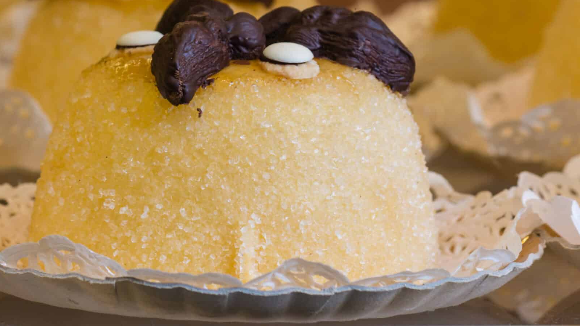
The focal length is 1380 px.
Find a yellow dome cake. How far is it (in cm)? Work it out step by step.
Pixel: (244, 146)
Edge pixels: (48, 152), (419, 143)
Apparent size = sqrt((419 - 48)**2 + (152 - 143)**2) = 371 px
Physical size ~ 7.5 cm
Depth = focal length * physical size / apparent size = 1380 * 7.5 / 371 = 27.9 cm
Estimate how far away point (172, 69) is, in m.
0.267
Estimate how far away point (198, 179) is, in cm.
27.4
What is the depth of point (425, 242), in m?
0.289
